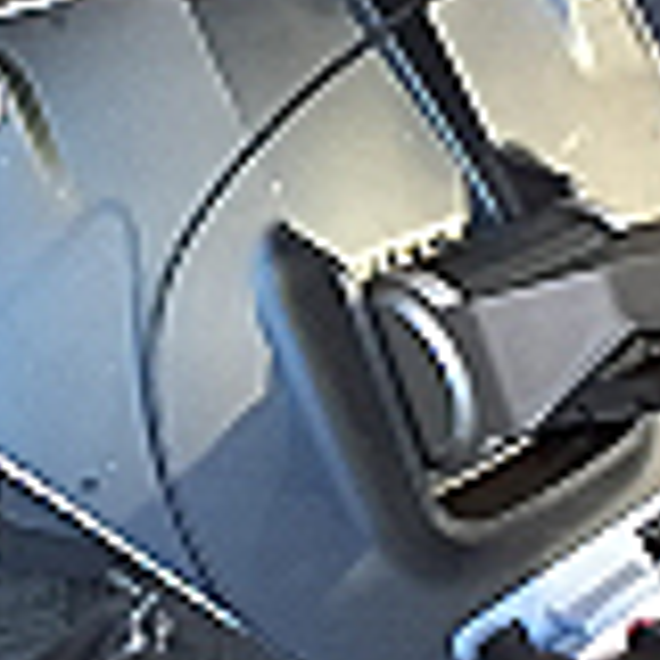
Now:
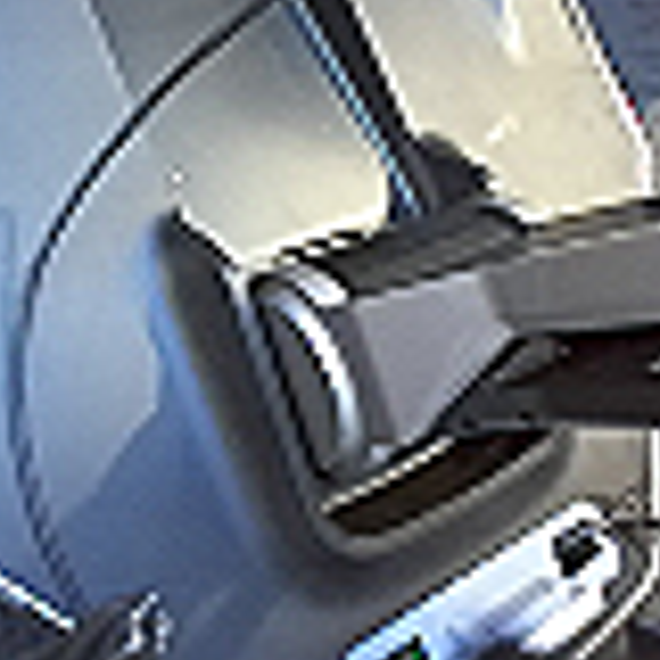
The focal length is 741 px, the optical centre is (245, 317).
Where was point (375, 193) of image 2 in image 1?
[457, 203]
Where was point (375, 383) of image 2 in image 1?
[491, 376]
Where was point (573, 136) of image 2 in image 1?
[643, 146]
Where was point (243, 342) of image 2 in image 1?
[358, 341]
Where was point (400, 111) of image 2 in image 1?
[482, 125]
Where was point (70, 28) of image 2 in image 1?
[181, 51]
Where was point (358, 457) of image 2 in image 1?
[471, 447]
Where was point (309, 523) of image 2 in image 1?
[419, 509]
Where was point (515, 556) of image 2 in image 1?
[608, 541]
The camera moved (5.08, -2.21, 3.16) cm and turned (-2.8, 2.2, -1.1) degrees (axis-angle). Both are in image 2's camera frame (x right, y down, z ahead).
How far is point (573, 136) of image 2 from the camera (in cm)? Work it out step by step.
In image 1: (643, 146)
Lens distortion: small
Corrected for the turn = (643, 146) rotated by (2.8, -2.2, 1.1) degrees = (615, 119)
Parallax in x = 615 - 573 = 42 px
Pixels from centre = 615 - 245 = 370 px
Depth = (focal length * move right - pixels from centre * move ahead) / parallax = (741 * 5.08 - 370 * 3.16) / 42 = (3764.28 - 1169.2) / 42 = 2595.08 / 42 = 61.8 cm
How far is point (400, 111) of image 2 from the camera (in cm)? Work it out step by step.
In image 1: (482, 125)
Lens distortion: small
Corrected for the turn = (482, 125) rotated by (2.8, -2.2, 1.1) degrees = (458, 93)
Parallax in x = 458 - 400 = 58 px
Pixels from centre = 458 - 245 = 213 px
Depth = (focal length * move right - pixels from centre * move ahead) / parallax = (741 * 5.08 - 213 * 3.16) / 58 = (3764.28 - 673.08) / 58 = 3091.2 / 58 = 53.3 cm
